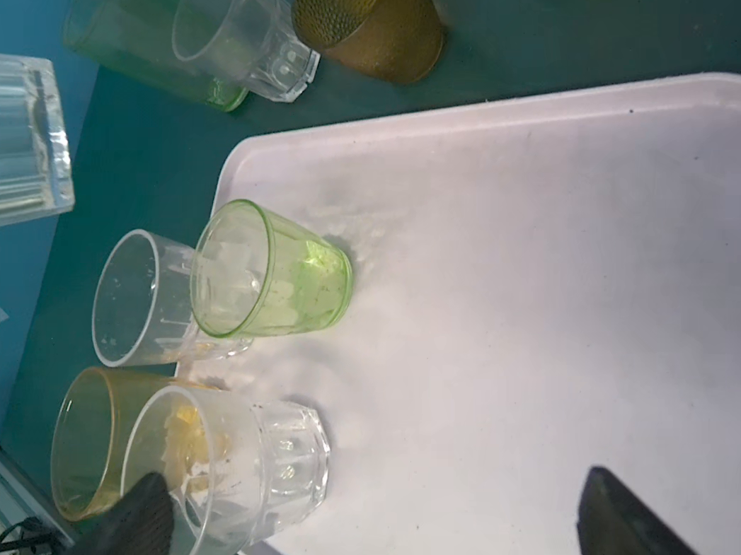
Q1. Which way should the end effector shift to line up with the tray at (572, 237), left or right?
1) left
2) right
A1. 2

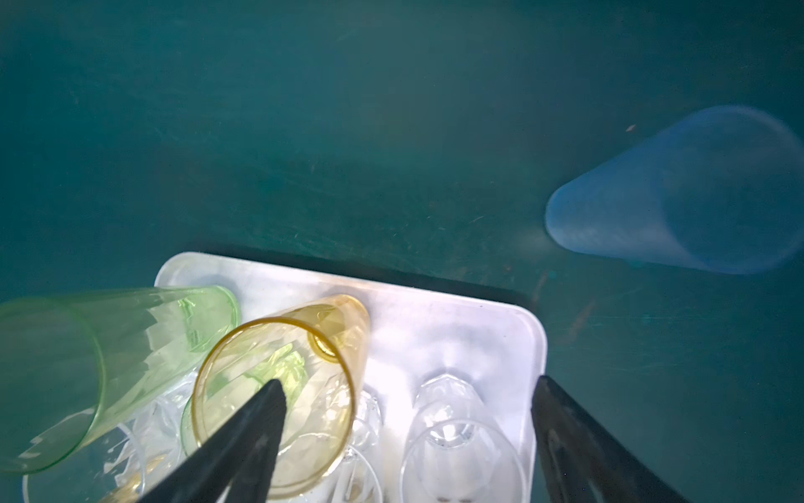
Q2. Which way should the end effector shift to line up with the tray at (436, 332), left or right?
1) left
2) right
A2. 2

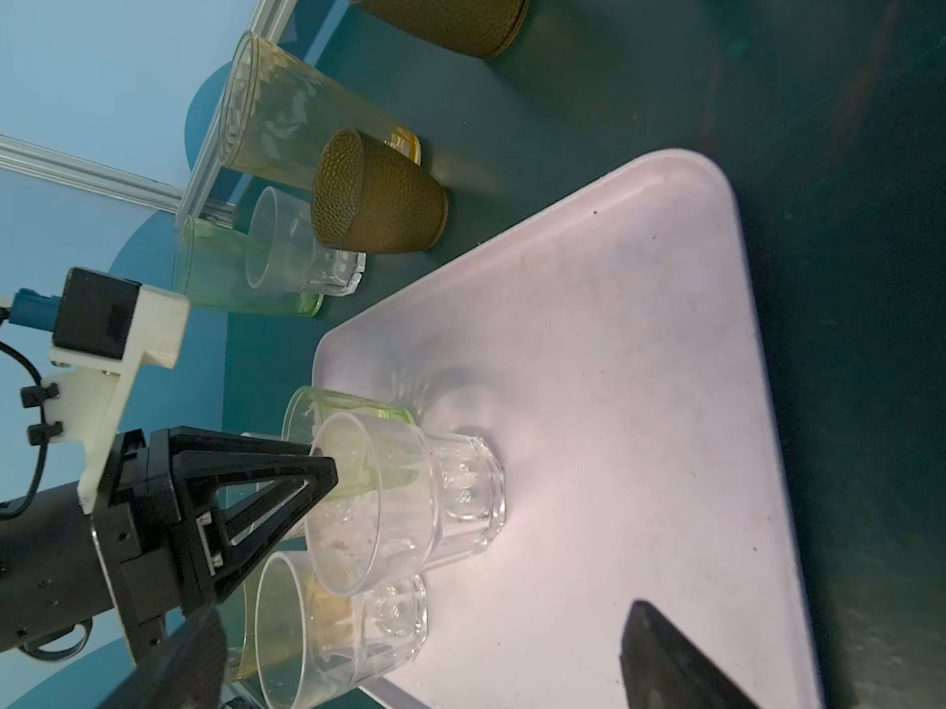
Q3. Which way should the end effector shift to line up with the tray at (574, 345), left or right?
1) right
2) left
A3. 1

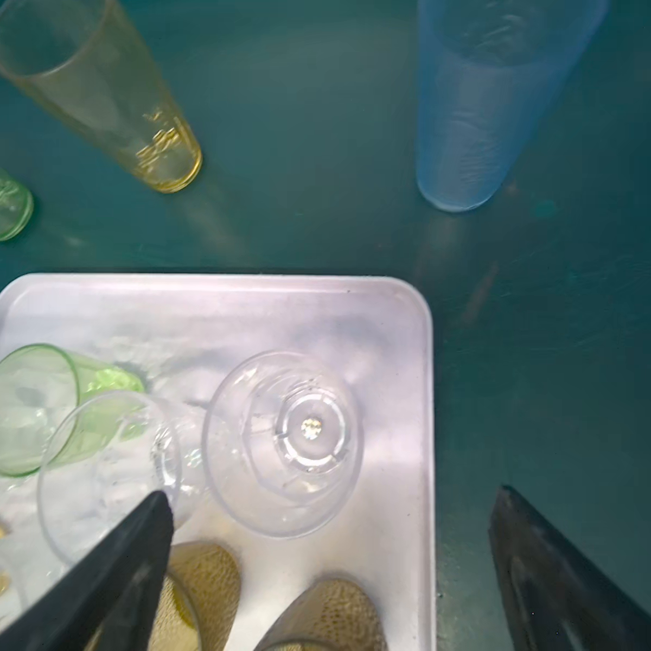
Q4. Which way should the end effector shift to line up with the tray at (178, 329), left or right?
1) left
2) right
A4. 1

